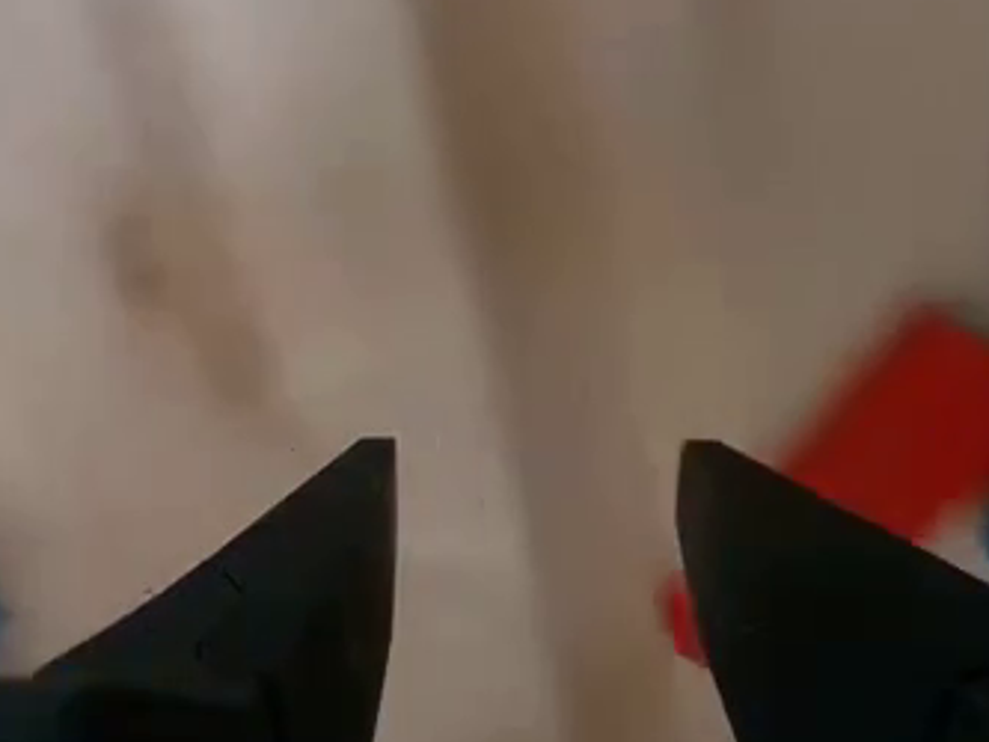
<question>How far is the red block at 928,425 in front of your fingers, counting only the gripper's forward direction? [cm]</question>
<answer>About 5.6 cm.</answer>
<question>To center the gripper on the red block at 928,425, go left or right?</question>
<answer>Right.</answer>
